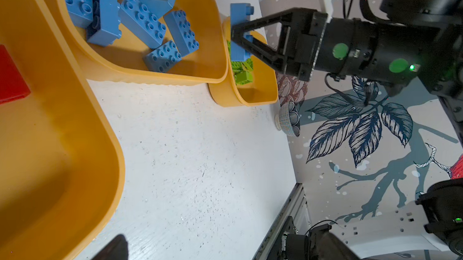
Relative to the gripper's fingertips, the blue lego located at 176,20 is positioned 7.0 cm left, 7.6 cm up and 30.2 cm forward.
The forward offset of the small green brick located at 244,77 from the gripper's fingertips along the gripper's pointing direction is 41.9 cm.
To line up with the small green brick located at 244,77, the gripper must shift right.
